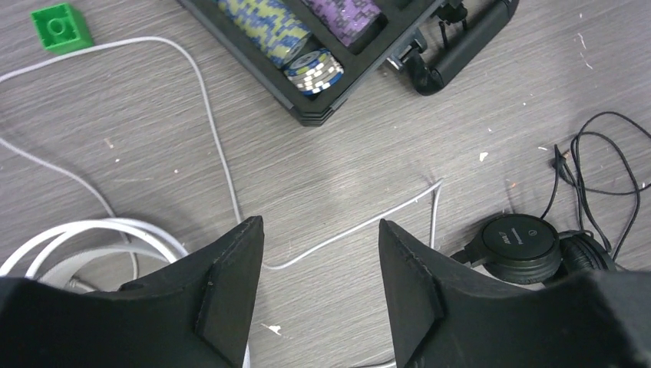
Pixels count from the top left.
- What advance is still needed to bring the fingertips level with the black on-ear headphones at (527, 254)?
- 2.3 in.
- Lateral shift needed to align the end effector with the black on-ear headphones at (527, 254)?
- 7.1 in right.
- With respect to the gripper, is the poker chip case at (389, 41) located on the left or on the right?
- Right.
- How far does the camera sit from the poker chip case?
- 10.7 in.
